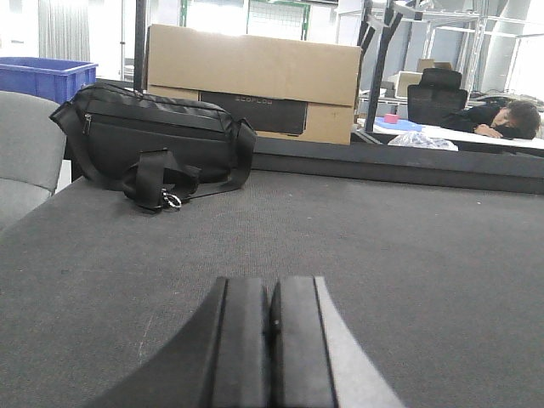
How far into the scene is the brown cardboard box near (295, 87), counting from the camera? Use millimetres. Roughly is fine.
=> Around 942 millimeters.
Edge to edge, how wide is the black fabric bag? Use millimetres. Roughly is fine.
=> Around 326 millimeters.
Report the depth value at the black fabric bag. Use millimetres. Roughly is fine.
=> Around 727 millimeters.
Say how far the black fabric bag near (146, 146) is from the brown cardboard box near (295, 87). Use millimetres. Roughly is fine.
=> Around 381 millimeters.
